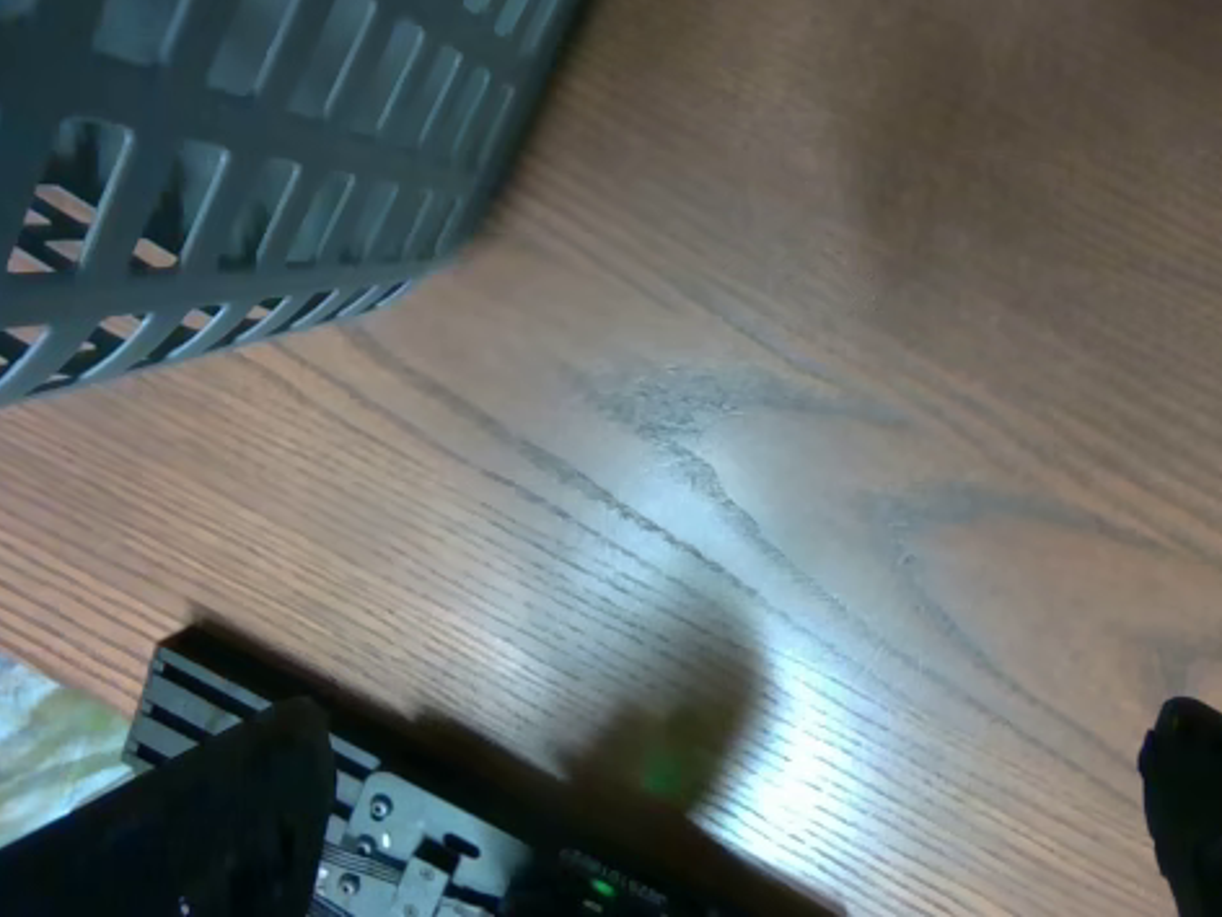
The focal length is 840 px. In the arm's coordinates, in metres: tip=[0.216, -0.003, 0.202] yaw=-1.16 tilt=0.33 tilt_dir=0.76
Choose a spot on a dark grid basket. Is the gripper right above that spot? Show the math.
Dark grid basket: at (200, 156)
Spot straight below the gripper: (793, 455)
Gap right in the picture ≈ -0.104 m
Gap up in the picture ≈ 0.078 m
Picture right, in the arm's axes = (cos(yaw), sin(yaw)) = (cos(-1.16), sin(-1.16)) = (0.399, -0.917)
Picture up, in the arm's axes = (-sin(yaw), cos(yaw)) = (0.917, 0.399)
Move = gap right × picture right + gap up × picture up = -0.104 × (0.399, -0.917) + 0.078 × (0.917, 0.399) = (0.030, 0.126) m
Goal = tip + move = (0.216, -0.003) + (0.030, 0.126) = (0.246, 0.123) m
Length of the move = √(0.030² + 0.126²) = 0.130 m
Lined up (within 0.02 m)? 0.130 ≥ 0.02, so no
